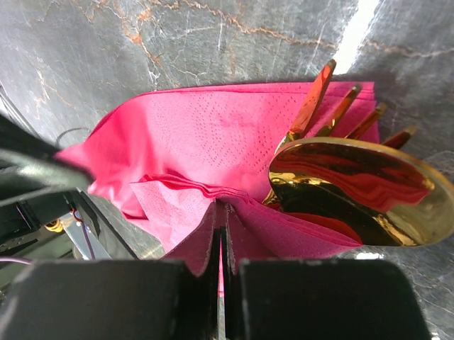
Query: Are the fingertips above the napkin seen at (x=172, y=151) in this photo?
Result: No.
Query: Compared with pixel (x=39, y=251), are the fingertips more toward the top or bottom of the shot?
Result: Top.
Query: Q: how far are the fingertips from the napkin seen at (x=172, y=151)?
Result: ~4.3cm.
